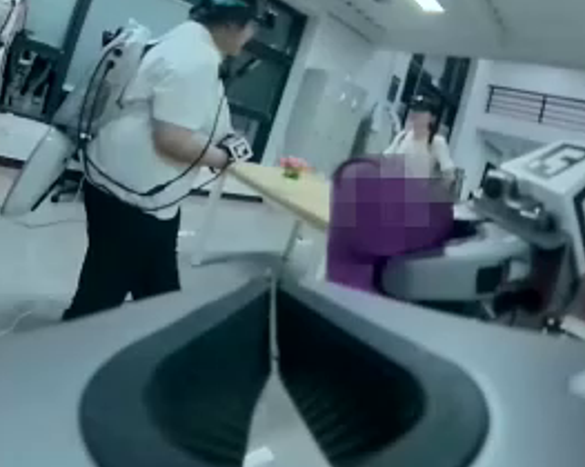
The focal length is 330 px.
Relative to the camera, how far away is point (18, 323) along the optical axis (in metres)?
1.193

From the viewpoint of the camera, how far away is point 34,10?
6.337ft

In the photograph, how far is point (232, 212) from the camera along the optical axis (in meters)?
3.446

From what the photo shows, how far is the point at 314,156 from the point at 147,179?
10.106ft

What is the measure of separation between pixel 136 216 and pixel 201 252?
4.327 feet

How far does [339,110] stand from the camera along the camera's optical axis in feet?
12.226

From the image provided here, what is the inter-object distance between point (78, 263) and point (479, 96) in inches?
212.89

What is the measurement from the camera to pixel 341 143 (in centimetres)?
399.4

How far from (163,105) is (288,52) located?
3.503 meters

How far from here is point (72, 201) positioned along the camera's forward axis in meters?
2.282

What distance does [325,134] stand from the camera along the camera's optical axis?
12.301ft

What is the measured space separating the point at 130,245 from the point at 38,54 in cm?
256.9

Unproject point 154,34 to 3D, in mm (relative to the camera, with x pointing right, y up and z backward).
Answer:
(-1362, 1872, -2672)

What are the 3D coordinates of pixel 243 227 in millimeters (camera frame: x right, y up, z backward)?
(-449, 43, -3135)

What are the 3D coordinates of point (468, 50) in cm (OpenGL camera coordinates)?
(225.6, 211.8, -347.2)

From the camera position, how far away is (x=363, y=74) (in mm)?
4176

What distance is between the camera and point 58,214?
80.37 inches
